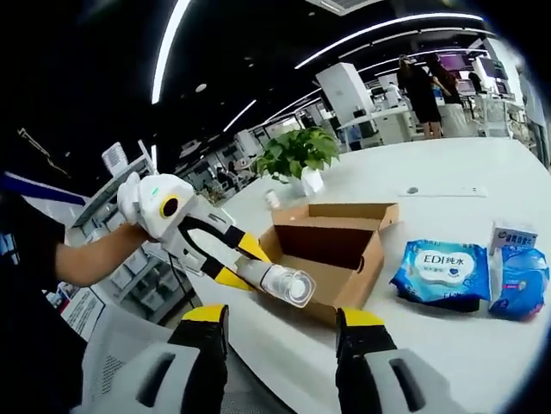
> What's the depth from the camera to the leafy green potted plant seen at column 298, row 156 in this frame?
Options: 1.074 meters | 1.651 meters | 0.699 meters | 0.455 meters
0.699 meters
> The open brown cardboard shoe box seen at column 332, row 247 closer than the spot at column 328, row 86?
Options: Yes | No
Yes
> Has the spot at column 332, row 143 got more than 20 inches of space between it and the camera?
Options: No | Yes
Yes
